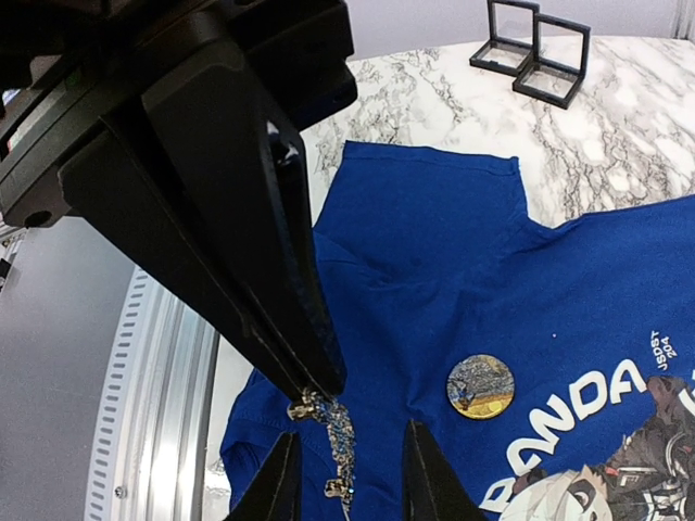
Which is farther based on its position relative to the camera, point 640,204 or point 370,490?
point 640,204

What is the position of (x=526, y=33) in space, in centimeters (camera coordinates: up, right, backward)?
(30.4, 25.3, -40.0)

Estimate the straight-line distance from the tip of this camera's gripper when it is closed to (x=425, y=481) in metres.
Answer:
0.032

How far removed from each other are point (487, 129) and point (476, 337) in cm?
21.8

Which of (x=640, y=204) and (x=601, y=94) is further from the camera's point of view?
(x=601, y=94)

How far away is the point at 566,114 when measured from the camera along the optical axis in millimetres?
328

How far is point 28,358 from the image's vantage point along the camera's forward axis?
1.170ft

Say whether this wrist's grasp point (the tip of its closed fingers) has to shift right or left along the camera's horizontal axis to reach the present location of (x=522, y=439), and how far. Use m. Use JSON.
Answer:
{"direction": "right", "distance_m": 0.111}

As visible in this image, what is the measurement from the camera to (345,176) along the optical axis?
1.154ft

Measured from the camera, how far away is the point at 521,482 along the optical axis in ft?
0.586

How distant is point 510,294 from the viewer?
24.4 centimetres

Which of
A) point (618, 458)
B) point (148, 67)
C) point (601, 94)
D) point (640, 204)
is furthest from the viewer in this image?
point (601, 94)

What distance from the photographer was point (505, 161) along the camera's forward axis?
1.002 feet

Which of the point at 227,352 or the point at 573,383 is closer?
the point at 573,383

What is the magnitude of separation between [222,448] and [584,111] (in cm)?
46.0

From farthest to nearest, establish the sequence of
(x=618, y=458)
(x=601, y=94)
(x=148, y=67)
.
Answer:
1. (x=601, y=94)
2. (x=618, y=458)
3. (x=148, y=67)

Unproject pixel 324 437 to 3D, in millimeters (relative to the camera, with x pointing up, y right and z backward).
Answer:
(-117, -10, -225)

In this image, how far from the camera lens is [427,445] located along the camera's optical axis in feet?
0.261

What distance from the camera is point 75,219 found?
1.590 feet

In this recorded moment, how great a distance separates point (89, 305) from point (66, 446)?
0.540 feet

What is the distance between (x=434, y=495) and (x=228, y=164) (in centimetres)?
7.5

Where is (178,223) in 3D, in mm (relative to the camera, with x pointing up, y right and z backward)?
(7, -32, -69)

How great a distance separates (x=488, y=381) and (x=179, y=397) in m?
0.236

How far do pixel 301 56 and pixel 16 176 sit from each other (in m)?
0.078

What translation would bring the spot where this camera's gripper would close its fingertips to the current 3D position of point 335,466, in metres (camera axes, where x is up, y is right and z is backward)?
(-0.079, -0.004, -0.118)

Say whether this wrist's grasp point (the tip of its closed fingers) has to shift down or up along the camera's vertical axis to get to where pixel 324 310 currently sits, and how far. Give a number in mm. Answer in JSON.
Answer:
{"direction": "up", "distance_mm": 38}

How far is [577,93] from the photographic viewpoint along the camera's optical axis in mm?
340
